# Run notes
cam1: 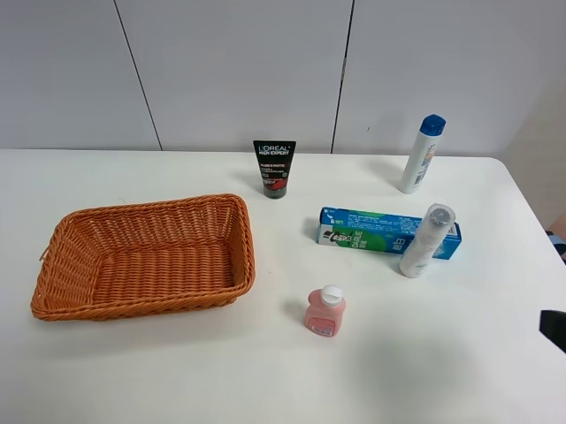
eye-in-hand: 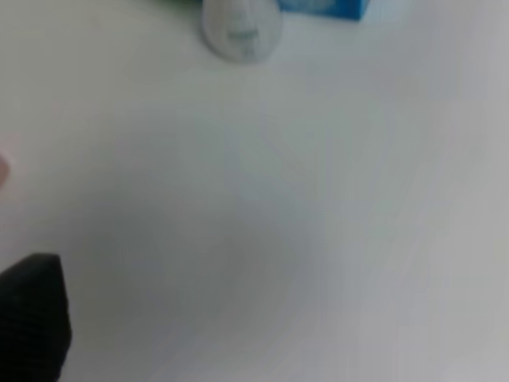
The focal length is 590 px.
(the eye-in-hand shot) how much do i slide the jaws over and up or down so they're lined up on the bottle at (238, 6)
I'd say 3.3 cm left and 1.5 cm up.

